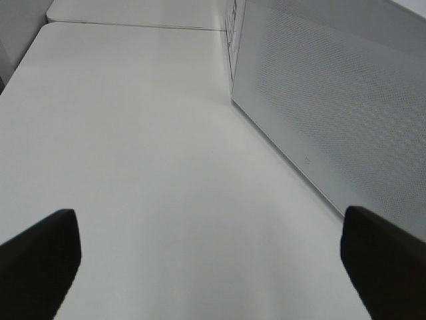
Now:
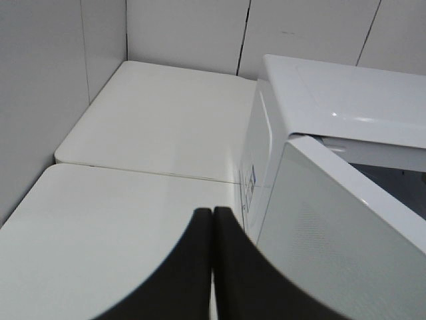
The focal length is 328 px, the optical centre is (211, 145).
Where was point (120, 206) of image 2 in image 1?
[116, 52]
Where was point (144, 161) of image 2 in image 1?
[132, 17]
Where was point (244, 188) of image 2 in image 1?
[229, 26]
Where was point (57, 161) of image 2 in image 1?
[50, 20]
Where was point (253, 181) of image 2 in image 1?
[235, 9]
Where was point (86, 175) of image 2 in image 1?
[80, 30]
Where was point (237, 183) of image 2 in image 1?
[224, 30]
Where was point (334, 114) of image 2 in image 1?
out of view
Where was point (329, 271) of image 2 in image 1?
[292, 43]
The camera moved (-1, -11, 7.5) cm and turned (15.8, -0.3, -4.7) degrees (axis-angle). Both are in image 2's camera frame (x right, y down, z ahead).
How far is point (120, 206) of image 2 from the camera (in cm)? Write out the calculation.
Same point in image 1: (116, 52)
Lens distortion: small
Corrected for the turn = (116, 52) rotated by (-15.8, 0.3, 4.7) degrees = (126, 138)
Disparity in y = 138 - 206 = -68 px
Pixels from centre = 138 - 145 = -7 px
Depth = (focal length * move down - pixels from centre * move ahead) / disparity = (328 * (-11) - (-7) * 7.5) / (-68) = (-3608 - (-52.5)) / (-68) = -3555.5 / (-68) = 52.3 cm
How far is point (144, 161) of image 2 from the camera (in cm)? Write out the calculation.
Same point in image 1: (132, 17)
Lens distortion: small
Corrected for the turn = (132, 17) rotated by (-15.8, 0.3, 4.7) degrees = (145, 108)
Disparity in y = 108 - 161 = -53 px
Pixels from centre = 108 - 145 = -37 px
Depth = (focal length * move down - pixels from centre * move ahead) / disparity = (328 * (-11) - (-37) * 7.5) / (-53) = (-3608 - (-277.5)) / (-53) = -3330.5 / (-53) = 62.8 cm
